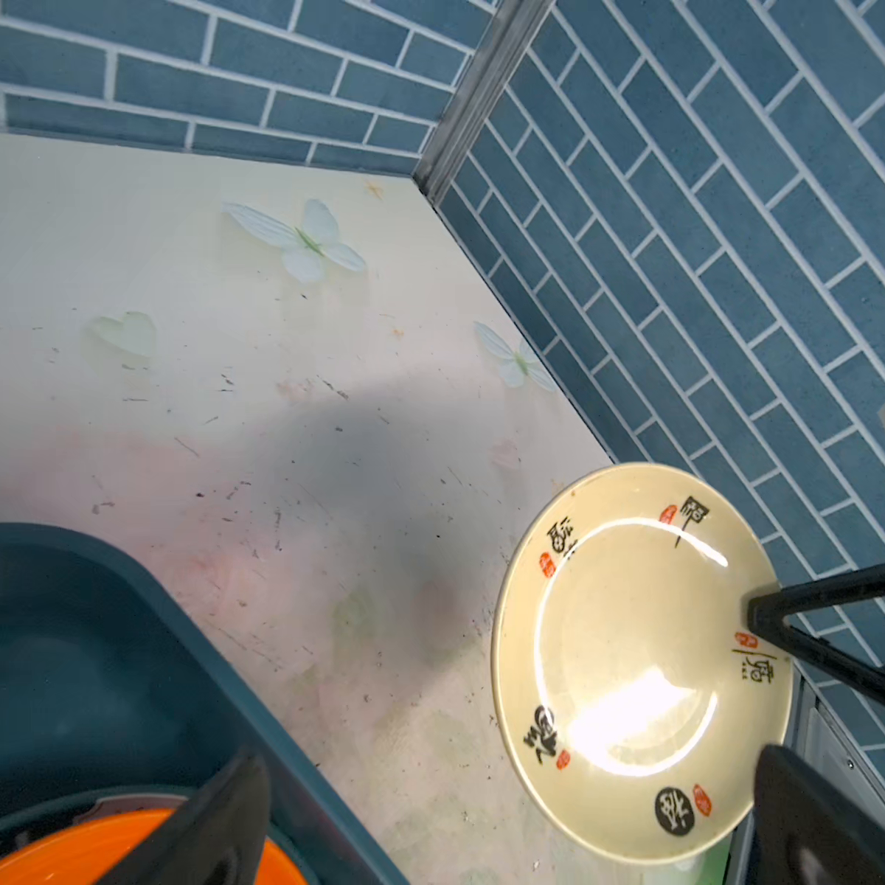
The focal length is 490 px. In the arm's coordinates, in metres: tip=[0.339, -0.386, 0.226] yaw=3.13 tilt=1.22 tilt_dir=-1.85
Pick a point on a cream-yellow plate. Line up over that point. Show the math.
Cream-yellow plate: at (643, 698)
Spot straight below the gripper: (225, 852)
Offset right in the image: about 0.123 m
Offset up in the image: about 0.047 m
Image right, in the arm's axes = (cos(yaw), sin(yaw)) = (cos(3.13), sin(3.13)) = (-1.000, 0.012)
Image up, in the arm's axes = (-sin(yaw), cos(yaw)) = (-0.012, -1.000)
Move = offset right * image right + offset up * image up = 0.123 * (-1.000, 0.012) + 0.047 * (-0.012, -1.000) = (-0.124, -0.046) m
Goal = tip + move = (0.339, -0.386) + (-0.124, -0.046) = (0.215, -0.432) m
Length of the move = sqrt((-0.124)^2 + (-0.046)^2) = 0.132 m
Already lined up (within 0.02 m)? 0.132 >= 0.02, so no
